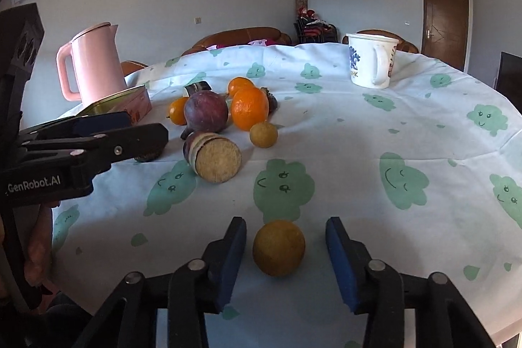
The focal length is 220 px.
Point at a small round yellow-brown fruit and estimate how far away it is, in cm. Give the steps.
Pixel: (279, 247)
Edges: (252, 248), (305, 248)
Size in pixels = 305 - 252 = 53 px
Real size: about 2.6 cm
Depth = focal length * real size / size in pixels = 220 * 2.6 / 53 = 10.8 cm
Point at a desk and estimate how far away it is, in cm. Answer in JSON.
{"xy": [407, 205], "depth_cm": 13.8}
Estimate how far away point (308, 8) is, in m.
3.747
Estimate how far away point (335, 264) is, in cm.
9.6
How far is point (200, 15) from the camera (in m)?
2.388
